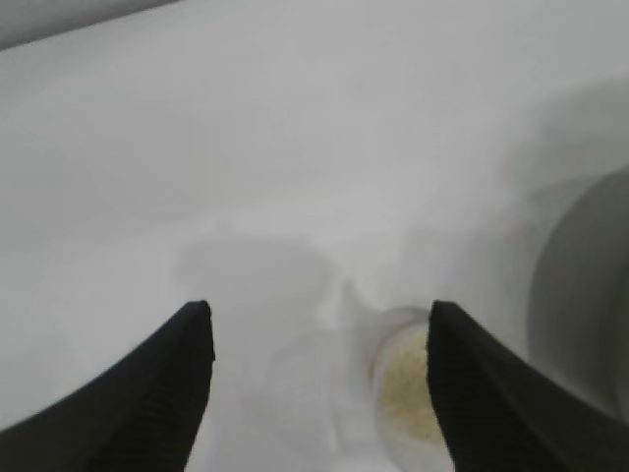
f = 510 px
Input: Would the spot at (x=149, y=446) be more than 5 cm from the camera in this shot? Answer yes or no.
Output: Yes.
Input: Would the spot at (x=3, y=61) be more than 20 cm from the camera in this shot? Answer yes or no.
Output: Yes.
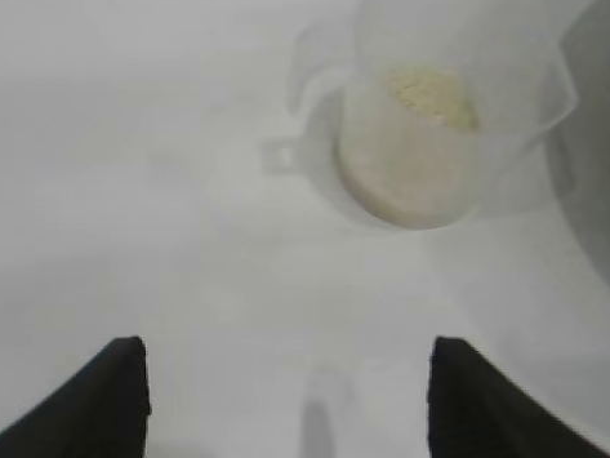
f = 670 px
Input: Would the spot at (x=286, y=119) be more than 63 cm from the camera in this shot? Answer yes or no.
Output: No.
Input: Would the spot at (x=422, y=87) be more than 10 cm from the camera in this shot? Answer yes or no.
Output: Yes.
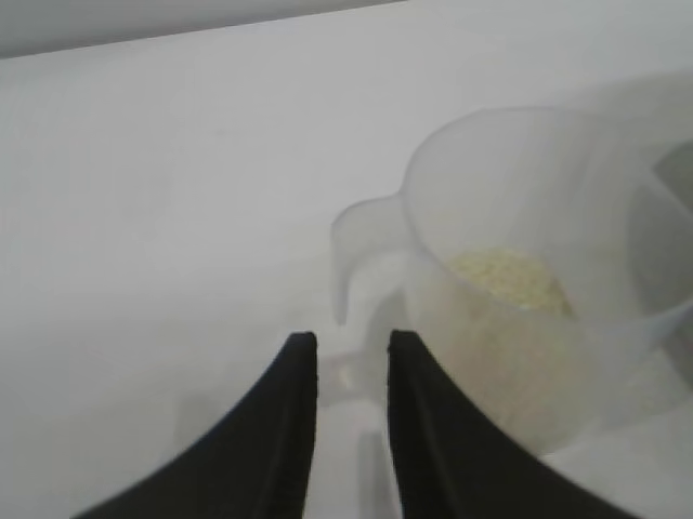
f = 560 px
Input: Would the spot at (x=245, y=418) be more than 20 cm from the camera in this shot? Answer yes or no.
Output: No.
Input: Would the spot at (x=592, y=406) be more than 9 cm from the camera in this shot? Answer yes or no.
Output: Yes.
